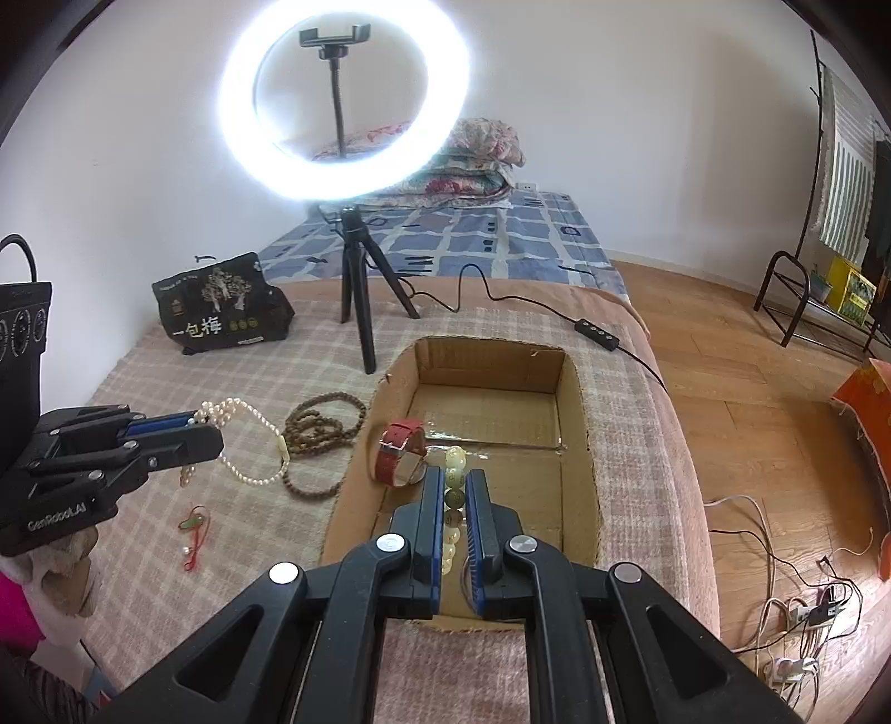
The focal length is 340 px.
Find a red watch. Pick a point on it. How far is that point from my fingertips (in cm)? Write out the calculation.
Where the fingertips would meet: pixel (451, 481), depth ≈ 12.9 cm
Red watch: pixel (400, 463), depth ≈ 26.8 cm
Ahead = object depth − fingertip depth = 26.8 − 12.9 = 13.9 cm
Right of the fingertips ≈ -3.9 cm
Down from the fingertips ≈ 2.5 cm
Straight-line distance = √(ahead² + right² + down²) = √(13.9² + (-3.9)² + 2.5²) = 14.7 cm
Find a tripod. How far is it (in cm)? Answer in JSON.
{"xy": [357, 287], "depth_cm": 39.3}
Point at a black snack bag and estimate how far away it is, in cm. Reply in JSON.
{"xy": [221, 305], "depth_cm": 43.3}
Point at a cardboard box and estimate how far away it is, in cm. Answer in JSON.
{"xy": [505, 400], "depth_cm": 35.9}
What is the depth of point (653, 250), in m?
1.406
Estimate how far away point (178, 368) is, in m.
0.444
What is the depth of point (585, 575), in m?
0.069
